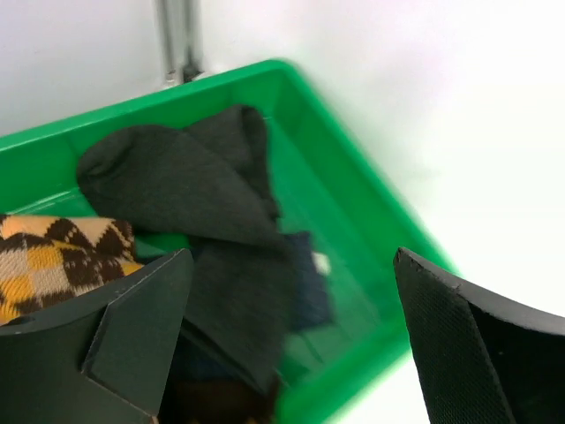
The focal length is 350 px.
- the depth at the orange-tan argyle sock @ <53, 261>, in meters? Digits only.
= 0.162
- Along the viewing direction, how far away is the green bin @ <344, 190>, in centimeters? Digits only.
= 29.2
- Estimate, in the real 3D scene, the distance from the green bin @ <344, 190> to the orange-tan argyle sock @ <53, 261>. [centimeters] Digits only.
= 21.0
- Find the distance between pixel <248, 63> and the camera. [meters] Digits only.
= 0.337
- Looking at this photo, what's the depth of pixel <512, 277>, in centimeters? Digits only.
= 30.7
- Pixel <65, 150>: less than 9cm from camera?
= Nope.
